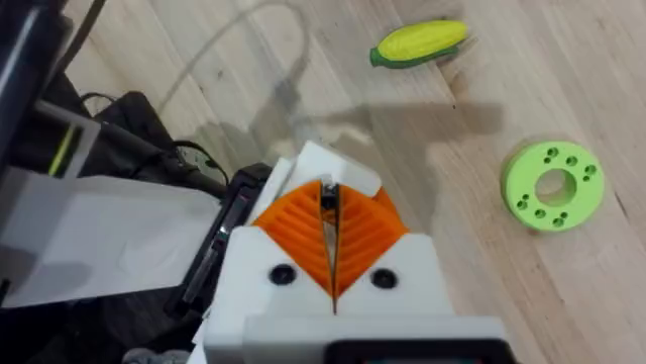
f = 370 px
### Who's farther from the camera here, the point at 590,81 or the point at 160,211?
The more distant is the point at 590,81.

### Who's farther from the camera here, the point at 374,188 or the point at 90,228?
The more distant is the point at 374,188.

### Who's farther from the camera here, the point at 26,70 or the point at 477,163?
The more distant is the point at 477,163.

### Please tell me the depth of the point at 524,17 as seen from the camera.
35.9 cm.

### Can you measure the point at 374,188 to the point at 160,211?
Just about 12.1 cm.

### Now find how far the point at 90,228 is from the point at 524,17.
Best guess: 39.7 cm.

